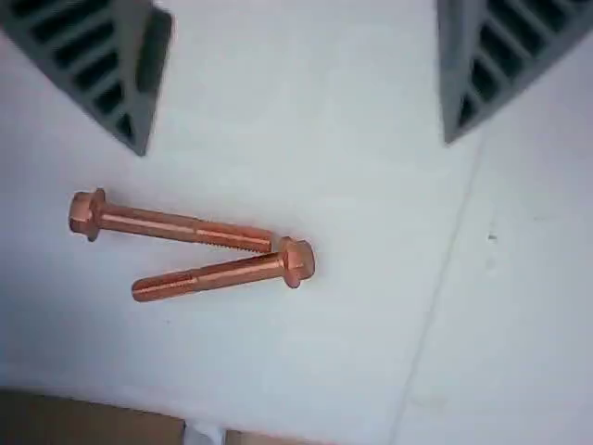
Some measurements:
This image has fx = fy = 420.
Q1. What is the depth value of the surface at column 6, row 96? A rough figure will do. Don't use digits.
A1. fourteen centimetres

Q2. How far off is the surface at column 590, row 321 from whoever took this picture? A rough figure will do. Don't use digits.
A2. fourteen centimetres

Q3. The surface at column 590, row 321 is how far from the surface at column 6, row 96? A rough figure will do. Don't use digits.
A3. twenty-one centimetres

